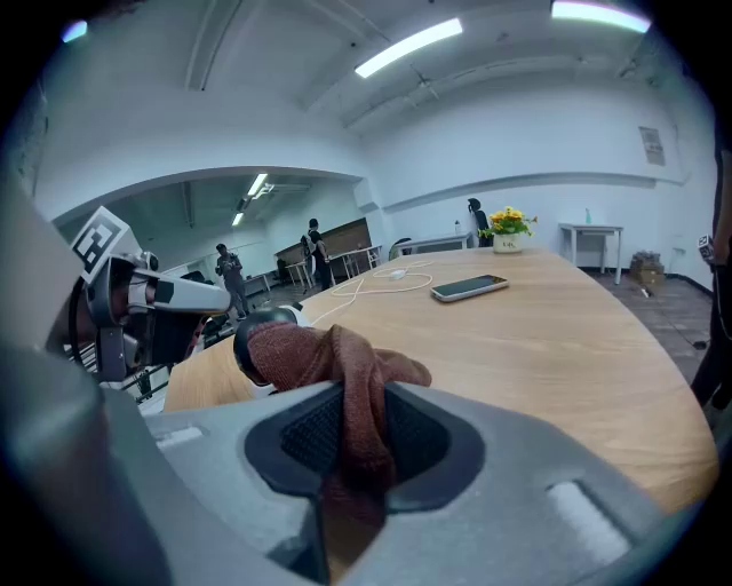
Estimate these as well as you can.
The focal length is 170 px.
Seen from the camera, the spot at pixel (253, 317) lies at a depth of 12.0 cm.
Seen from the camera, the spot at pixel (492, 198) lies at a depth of 211.0 cm.
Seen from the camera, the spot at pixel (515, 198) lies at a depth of 189.8 cm.
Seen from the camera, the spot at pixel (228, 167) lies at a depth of 133.7 cm.
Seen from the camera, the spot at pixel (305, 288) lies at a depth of 476.2 cm.
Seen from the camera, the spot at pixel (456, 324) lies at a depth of 23.7 cm.
